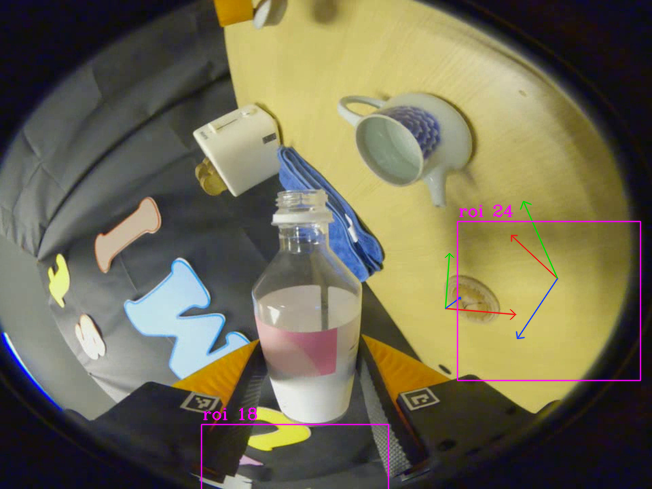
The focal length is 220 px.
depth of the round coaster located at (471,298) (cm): 26.0
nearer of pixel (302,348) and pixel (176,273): pixel (302,348)
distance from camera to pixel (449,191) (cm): 19.6
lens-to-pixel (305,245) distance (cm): 10.6
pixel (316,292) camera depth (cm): 10.0
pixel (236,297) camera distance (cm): 50.8
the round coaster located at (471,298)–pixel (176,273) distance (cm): 66.0
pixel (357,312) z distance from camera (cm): 11.0
